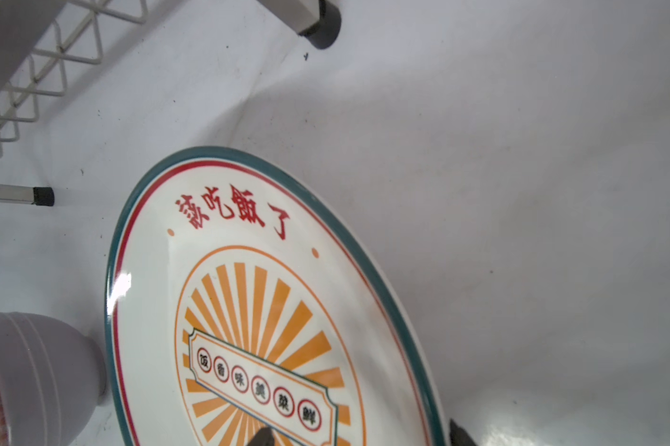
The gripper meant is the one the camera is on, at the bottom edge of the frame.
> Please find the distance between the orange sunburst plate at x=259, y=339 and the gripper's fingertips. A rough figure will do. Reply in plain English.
The distance from the fingertips to the orange sunburst plate at x=259, y=339 is 0.07m.
